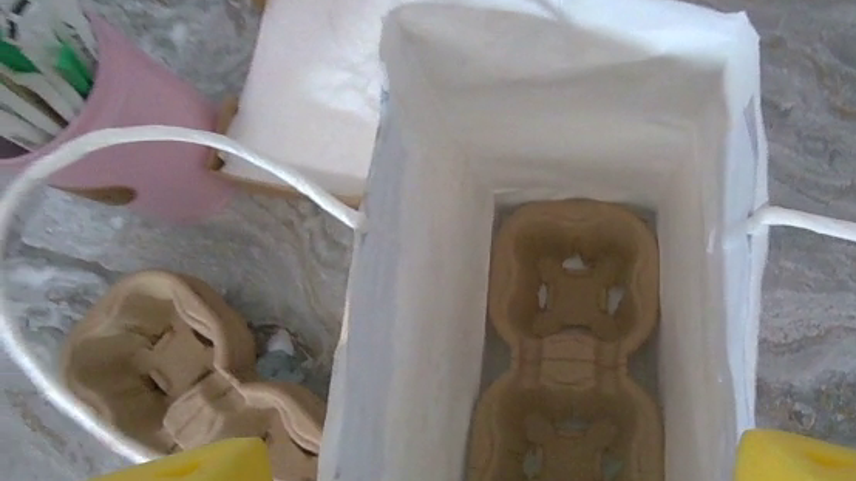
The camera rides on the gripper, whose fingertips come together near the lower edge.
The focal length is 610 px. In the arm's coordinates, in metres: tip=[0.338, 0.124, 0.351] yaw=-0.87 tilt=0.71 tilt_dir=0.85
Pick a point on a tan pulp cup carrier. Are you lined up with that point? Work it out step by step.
Tan pulp cup carrier: at (564, 474)
Where the gripper would land if lowered straight down: (563, 410)
Gap right in the picture ≈ -0.001 m
Gap up in the picture ≈ -0.038 m
Picture right, in the arm's axes = (cos(yaw), sin(yaw)) = (cos(-0.87), sin(-0.87)) = (0.645, -0.764)
Picture up, in the arm's axes = (-sin(yaw), cos(yaw)) = (0.764, 0.645)
Move = gap right × picture right + gap up × picture up = -0.001 × (0.645, -0.764) + (-0.038) × (0.764, 0.645) = (-0.030, -0.024) m
Goal = tip + move = (0.338, 0.124) + (-0.030, -0.024) = (0.308, 0.100) m
Length of the move = √((-0.030)² + (-0.024)²) = 0.038 m
Lined up (within 0.02 m)? 0.038 ≥ 0.02, so no
